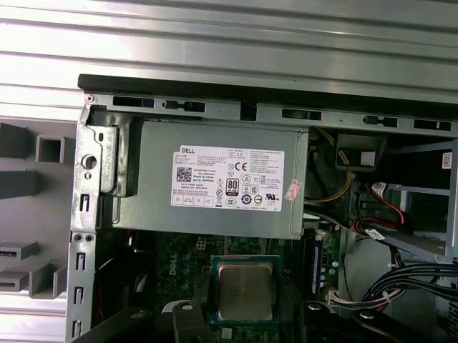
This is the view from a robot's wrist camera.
Input: Along the camera axes (x right, y down, z forward), how far is the small square silver-topped cpu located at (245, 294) from the camera in each direction? Give signed values in cm.
Output: (0.9, 6.5, 15.2)
